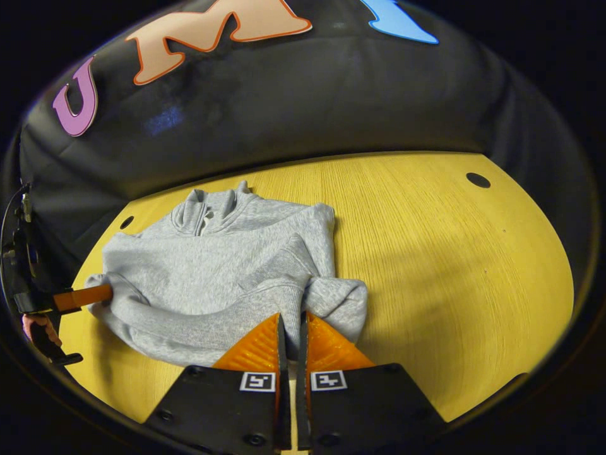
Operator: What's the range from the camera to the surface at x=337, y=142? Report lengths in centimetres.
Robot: Depth: 38.4 cm.
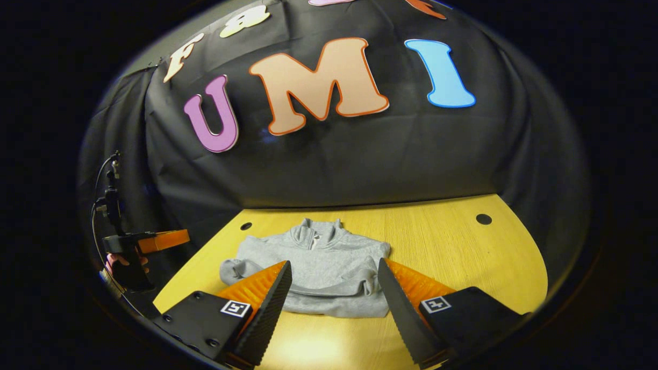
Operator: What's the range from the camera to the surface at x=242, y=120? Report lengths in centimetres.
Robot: Depth: 50.1 cm.
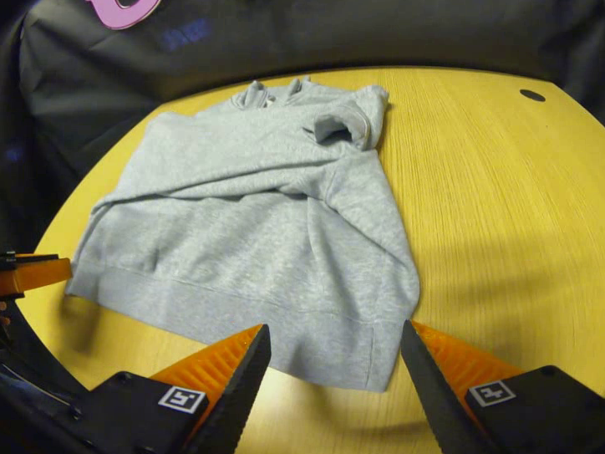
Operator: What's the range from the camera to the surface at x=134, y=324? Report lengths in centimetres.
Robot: Depth: 20.2 cm.
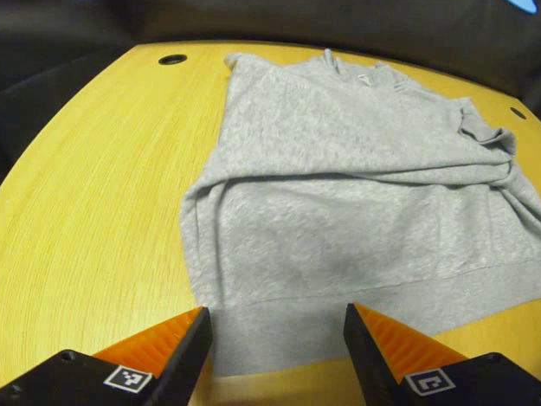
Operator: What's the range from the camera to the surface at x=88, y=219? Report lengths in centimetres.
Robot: Depth: 20.6 cm.
